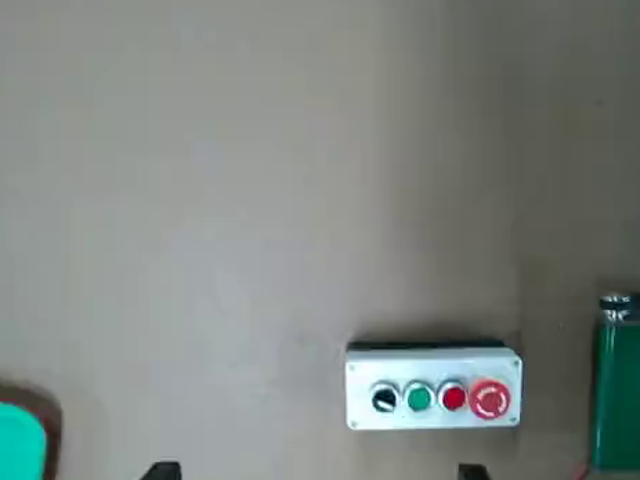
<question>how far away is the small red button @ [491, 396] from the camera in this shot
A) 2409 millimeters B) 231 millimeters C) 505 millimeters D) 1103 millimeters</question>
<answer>C) 505 millimeters</answer>
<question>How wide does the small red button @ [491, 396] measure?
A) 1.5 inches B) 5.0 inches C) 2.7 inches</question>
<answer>A) 1.5 inches</answer>
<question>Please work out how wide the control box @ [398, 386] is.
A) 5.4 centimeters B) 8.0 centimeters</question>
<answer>B) 8.0 centimeters</answer>
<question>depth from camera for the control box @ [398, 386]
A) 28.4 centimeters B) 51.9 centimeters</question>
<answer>B) 51.9 centimeters</answer>
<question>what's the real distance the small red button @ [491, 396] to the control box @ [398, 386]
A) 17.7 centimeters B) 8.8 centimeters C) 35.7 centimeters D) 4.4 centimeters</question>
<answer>B) 8.8 centimeters</answer>
